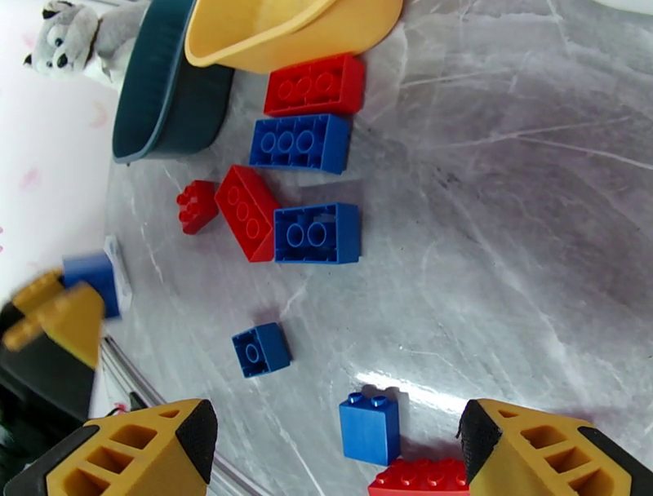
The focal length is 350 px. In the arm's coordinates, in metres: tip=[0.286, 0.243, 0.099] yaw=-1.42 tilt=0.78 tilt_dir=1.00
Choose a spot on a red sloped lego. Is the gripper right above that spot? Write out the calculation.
Red sloped lego: pixel (325, 85)
Where the gripper would land: (449, 347)
Error right in the picture: about -0.064 m
Error up in the picture: about 0.147 m
Picture right, in the arm's axes = (cos(yaw), sin(yaw)) = (cos(-1.42), sin(-1.42)) = (0.150, -0.989)
Picture up, in the arm's axes = (-sin(yaw), cos(yaw)) = (0.989, 0.150)
Move = error right * picture right + error up * picture up = -0.064 * (0.150, -0.989) + 0.147 * (0.989, 0.150) = (0.136, 0.085) m
Target = tip + move = (0.286, 0.243) + (0.136, 0.085) = (0.422, 0.328) m
Length of the move = sqrt(0.136^2 + 0.085^2) = 0.160 m
Lined up (within 0.02 m)? 0.160 >= 0.02, so no
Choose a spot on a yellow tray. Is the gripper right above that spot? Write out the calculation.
Yellow tray: pixel (261, 37)
Where the gripper would land: (449, 347)
Error right in the picture: about -0.067 m
Error up in the picture: about 0.160 m
Picture right, in the arm's axes = (cos(yaw), sin(yaw)) = (cos(-1.42), sin(-1.42)) = (0.150, -0.989)
Picture up, in the arm's axes = (-sin(yaw), cos(yaw)) = (0.989, 0.150)
Move = error right * picture right + error up * picture up = -0.067 * (0.150, -0.989) + 0.160 * (0.989, 0.150) = (0.148, 0.090) m
Target = tip + move = (0.286, 0.243) + (0.148, 0.090) = (0.434, 0.333) m
Length of the move = sqrt(0.148^2 + 0.090^2) = 0.173 m
Lined up (within 0.02 m)? 0.173 >= 0.02, so no
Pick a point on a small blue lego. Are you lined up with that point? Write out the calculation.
Small blue lego: pixel (368, 419)
Where the gripper would land: (449, 347)
Error right in the picture: about -0.039 m
Error up in the picture: about -0.045 m
Picture right, in the arm's axes = (cos(yaw), sin(yaw)) = (cos(-1.42), sin(-1.42)) = (0.150, -0.989)
Picture up, in the arm's axes = (-sin(yaw), cos(yaw)) = (0.989, 0.150)
Move = error right * picture right + error up * picture up = -0.039 * (0.150, -0.989) + (-0.045) * (0.989, 0.150) = (-0.050, 0.032) m
Target = tip + move = (0.286, 0.243) + (-0.050, 0.032) = (0.236, 0.275) m
Length of the move = sqrt((-0.050)^2 + 0.032^2) = 0.059 m
Lined up (within 0.02 m)? 0.059 >= 0.02, so no
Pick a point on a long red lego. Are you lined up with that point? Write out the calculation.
Long red lego: pixel (420, 477)
Where the gripper would land: (449, 347)
Error right in the picture: about -0.002 m
Error up in the picture: about -0.072 m
Picture right, in the arm's axes = (cos(yaw), sin(yaw)) = (cos(-1.42), sin(-1.42)) = (0.150, -0.989)
Picture up, in the arm's axes = (-sin(yaw), cos(yaw)) = (0.989, 0.150)
Move = error right * picture right + error up * picture up = -0.002 * (0.150, -0.989) + (-0.072) * (0.989, 0.150) = (-0.072, -0.009) m
Target = tip + move = (0.286, 0.243) + (-0.072, -0.009) = (0.214, 0.234) m
Length of the move = sqrt((-0.072)^2 + (-0.009)^2) = 0.073 m
Lined up (within 0.02 m)? 0.073 >= 0.02, so no
